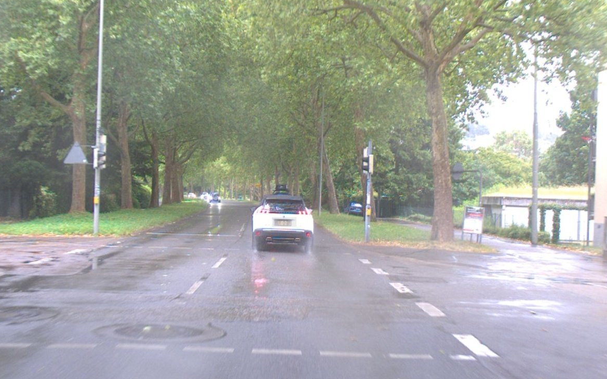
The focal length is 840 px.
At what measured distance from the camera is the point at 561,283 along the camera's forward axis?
57.8 ft

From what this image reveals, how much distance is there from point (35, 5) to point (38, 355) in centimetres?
2697

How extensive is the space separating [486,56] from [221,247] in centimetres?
1493

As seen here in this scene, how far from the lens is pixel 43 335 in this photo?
9.03m

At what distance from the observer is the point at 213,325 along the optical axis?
10049mm

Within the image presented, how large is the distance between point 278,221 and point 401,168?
49.2 metres

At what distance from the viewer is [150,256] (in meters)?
20.5

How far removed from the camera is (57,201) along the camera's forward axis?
55.9 metres

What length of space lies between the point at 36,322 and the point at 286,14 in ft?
56.9

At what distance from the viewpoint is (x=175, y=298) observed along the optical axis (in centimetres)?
1237

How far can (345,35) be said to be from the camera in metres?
38.8

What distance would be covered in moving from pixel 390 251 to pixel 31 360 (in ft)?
61.5

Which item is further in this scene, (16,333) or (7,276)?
(7,276)

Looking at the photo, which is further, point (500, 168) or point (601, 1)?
point (500, 168)

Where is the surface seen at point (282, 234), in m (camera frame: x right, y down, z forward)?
(-0.59, 1.18, 23.12)

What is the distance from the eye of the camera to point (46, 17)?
3195cm

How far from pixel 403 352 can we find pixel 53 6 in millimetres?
26491

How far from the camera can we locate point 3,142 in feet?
156

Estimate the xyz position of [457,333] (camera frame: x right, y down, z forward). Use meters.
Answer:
(1.86, 1.66, 10.12)

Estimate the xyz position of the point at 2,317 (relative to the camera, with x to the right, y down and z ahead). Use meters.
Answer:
(-3.62, 1.46, 10.10)

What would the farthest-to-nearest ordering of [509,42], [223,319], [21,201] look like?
[21,201]
[509,42]
[223,319]

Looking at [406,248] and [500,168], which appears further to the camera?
[500,168]

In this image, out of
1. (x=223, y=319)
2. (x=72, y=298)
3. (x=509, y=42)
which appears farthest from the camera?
(x=509, y=42)
